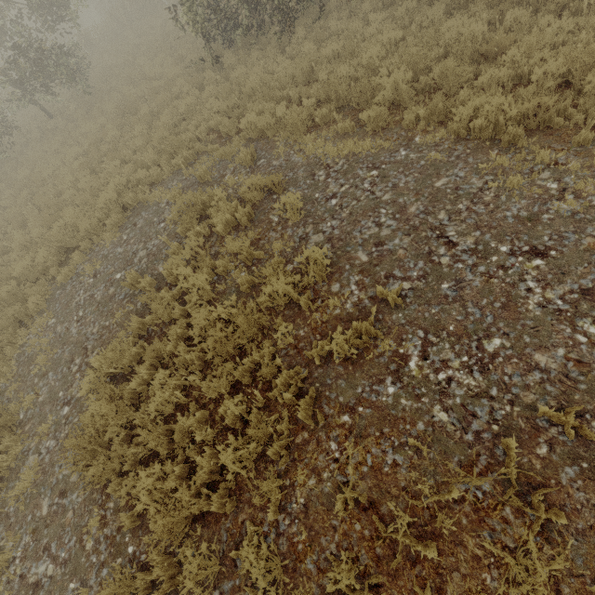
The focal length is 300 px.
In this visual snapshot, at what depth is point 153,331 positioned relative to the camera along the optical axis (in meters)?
6.37

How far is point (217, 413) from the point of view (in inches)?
192

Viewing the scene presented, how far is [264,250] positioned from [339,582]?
5290 mm

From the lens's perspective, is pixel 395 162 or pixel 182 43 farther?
pixel 182 43

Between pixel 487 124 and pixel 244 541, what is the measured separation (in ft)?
25.3

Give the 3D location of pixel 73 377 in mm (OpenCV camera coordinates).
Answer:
(-4912, 1767, 6535)

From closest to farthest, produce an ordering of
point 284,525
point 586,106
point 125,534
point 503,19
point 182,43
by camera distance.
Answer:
point 284,525 < point 125,534 < point 586,106 < point 503,19 < point 182,43

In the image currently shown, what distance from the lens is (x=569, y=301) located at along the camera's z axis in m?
3.88

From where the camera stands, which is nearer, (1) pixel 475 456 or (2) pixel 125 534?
(1) pixel 475 456

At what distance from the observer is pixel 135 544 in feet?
14.1

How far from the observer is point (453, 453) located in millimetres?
3527

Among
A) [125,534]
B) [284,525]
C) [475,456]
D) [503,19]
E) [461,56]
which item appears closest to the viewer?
[475,456]

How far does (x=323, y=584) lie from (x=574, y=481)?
2907 mm

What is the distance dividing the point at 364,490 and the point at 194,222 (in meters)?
6.48

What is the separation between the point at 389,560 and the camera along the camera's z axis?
3.26m

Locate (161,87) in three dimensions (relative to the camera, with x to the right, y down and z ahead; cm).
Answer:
(-625, -962, 1365)

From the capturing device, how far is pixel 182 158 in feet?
30.6

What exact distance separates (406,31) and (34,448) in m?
13.2

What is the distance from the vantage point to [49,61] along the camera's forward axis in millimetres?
13656

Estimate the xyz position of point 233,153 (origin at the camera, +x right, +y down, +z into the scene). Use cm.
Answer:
(-190, -429, 889)

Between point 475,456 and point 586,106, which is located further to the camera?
point 586,106

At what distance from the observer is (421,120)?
21.1 feet

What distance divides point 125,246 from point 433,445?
8789 mm
